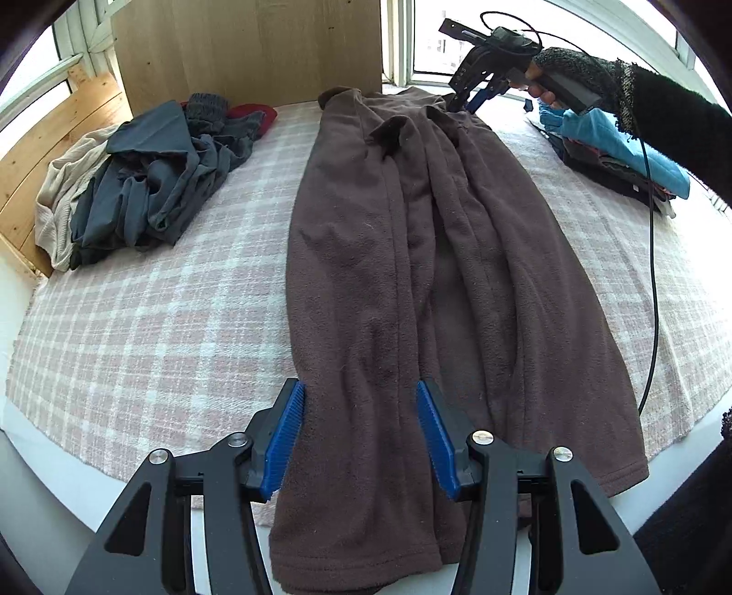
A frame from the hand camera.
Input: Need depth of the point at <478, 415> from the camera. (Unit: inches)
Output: 5.5 in.
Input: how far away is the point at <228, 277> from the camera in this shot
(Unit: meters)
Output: 0.204 m.
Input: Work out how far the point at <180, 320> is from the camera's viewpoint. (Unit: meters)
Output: 0.187 m.
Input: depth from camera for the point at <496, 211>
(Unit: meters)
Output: 0.195 m.
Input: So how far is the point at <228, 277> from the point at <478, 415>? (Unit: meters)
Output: 0.201 m.
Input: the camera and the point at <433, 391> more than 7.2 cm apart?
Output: Yes.
